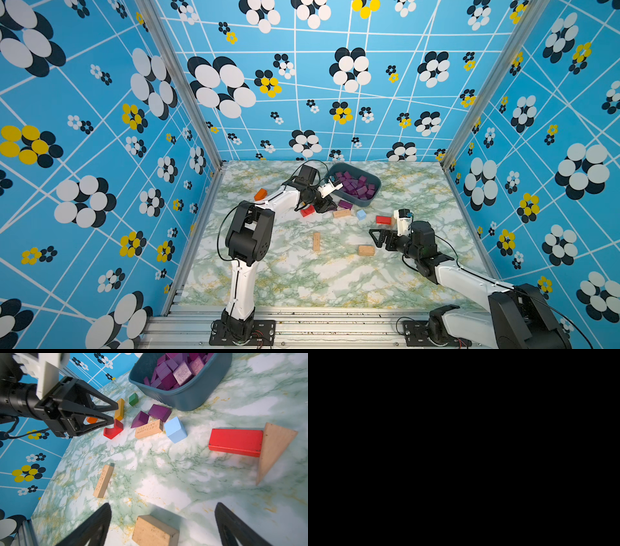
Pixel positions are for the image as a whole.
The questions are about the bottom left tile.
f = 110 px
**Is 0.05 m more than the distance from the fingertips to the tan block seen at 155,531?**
No.

